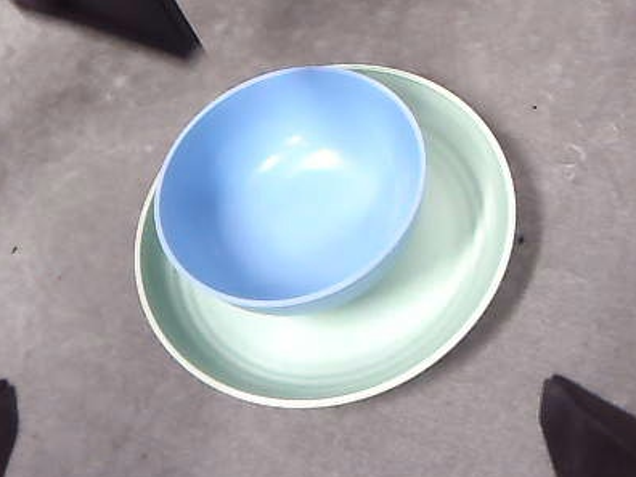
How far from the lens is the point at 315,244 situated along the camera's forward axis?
0.392m

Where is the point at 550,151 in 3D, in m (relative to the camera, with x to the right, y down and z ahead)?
(0.122, -0.046, 0.390)

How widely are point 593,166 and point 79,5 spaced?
0.858ft

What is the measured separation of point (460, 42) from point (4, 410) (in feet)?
1.244

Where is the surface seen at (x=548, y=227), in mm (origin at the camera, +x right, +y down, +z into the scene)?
(115, -6, 371)

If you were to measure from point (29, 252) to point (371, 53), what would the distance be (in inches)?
9.68

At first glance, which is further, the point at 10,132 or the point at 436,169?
the point at 10,132

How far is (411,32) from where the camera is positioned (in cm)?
45.1

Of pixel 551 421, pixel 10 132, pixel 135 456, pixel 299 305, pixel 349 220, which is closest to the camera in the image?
pixel 551 421

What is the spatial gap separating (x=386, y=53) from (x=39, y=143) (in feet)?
0.783

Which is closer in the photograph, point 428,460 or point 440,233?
point 428,460

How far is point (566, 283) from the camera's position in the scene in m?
0.355

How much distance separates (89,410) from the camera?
1.251 feet

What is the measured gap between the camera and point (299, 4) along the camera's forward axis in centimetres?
48.7

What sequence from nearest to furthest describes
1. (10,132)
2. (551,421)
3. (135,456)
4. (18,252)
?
(551,421) < (135,456) < (18,252) < (10,132)

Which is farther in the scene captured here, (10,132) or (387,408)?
(10,132)

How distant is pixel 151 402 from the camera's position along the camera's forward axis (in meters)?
0.376

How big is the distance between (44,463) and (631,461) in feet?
1.124

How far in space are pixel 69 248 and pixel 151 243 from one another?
0.069 m

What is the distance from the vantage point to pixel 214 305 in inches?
15.29

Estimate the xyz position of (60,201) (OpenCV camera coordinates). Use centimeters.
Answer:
(-16.4, -2.4, 45.4)

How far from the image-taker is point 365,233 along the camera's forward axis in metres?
0.386

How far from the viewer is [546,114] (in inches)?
15.78
